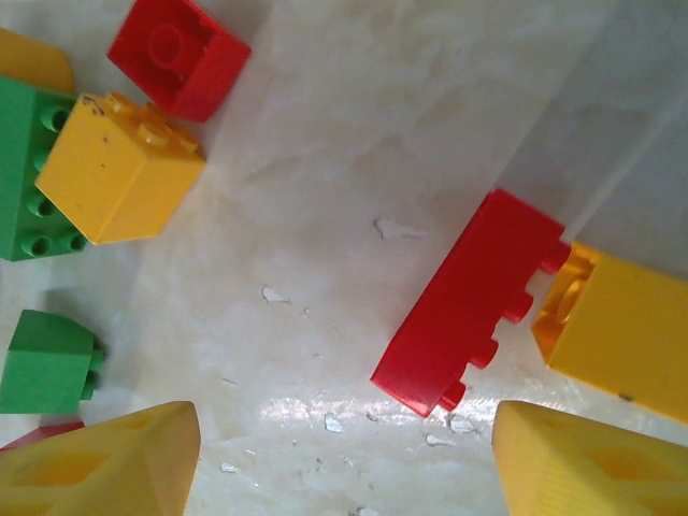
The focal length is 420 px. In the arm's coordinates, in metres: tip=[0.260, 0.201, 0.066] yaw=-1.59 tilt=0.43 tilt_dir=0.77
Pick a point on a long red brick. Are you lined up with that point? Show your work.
Long red brick: pixel (473, 306)
Going straight down, the gripper lands at: (377, 373)
Error right in the picture ≈ 0.026 m
Error up in the picture ≈ 0.021 m
Picture right, in the arm's axes = (cos(yaw), sin(yaw)) = (cos(-1.59), sin(-1.59)) = (-0.019, -1.000)
Picture up, in the arm's axes = (-sin(yaw), cos(yaw)) = (1.000, -0.019)
Move = error right * picture right + error up * picture up = 0.026 * (-0.019, -1.000) + 0.021 * (1.000, -0.019) = (0.021, -0.026) m
Target = tip + move = (0.260, 0.201) + (0.021, -0.026) = (0.281, 0.175) m
Length of the move = sqrt(0.021^2 + (-0.026)^2) = 0.033 m
Lined up (within 0.02 m)? 0.033 >= 0.02, so no
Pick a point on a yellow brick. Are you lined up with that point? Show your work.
Yellow brick: pixel (624, 323)
Going straight down, the gripper lands at: (377, 373)
Error right in the picture ≈ 0.060 m
Error up in the picture ≈ 0.020 m
Picture right, in the arm's axes = (cos(yaw), sin(yaw)) = (cos(-1.59), sin(-1.59)) = (-0.019, -1.000)
Picture up, in the arm's axes = (-sin(yaw), cos(yaw)) = (1.000, -0.019)
Move = error right * picture right + error up * picture up = 0.060 * (-0.019, -1.000) + 0.020 * (1.000, -0.019) = (0.019, -0.060) m
Target = tip + move = (0.260, 0.201) + (0.019, -0.060) = (0.279, 0.141) m
Length of the move = sqrt(0.019^2 + (-0.060)^2) = 0.063 m
Lined up (within 0.02 m)? 0.063 >= 0.02, so no
